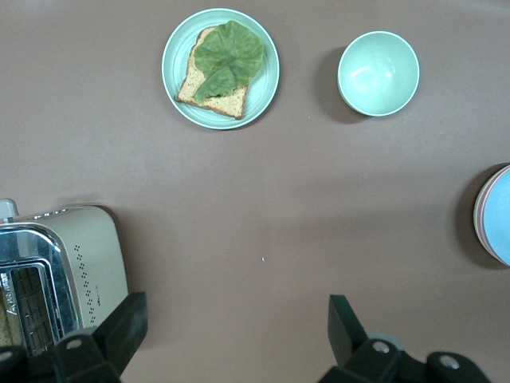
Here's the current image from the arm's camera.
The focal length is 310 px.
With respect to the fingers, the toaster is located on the left.
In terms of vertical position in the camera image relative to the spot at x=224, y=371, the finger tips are further up.
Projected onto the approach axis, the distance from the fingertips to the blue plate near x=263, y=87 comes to 393 millimeters.
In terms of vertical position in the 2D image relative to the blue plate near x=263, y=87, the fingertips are further down.
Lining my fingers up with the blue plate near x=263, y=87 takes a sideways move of 20 millimeters right.
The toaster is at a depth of 396 millimeters.
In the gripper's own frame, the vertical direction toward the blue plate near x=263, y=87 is up.
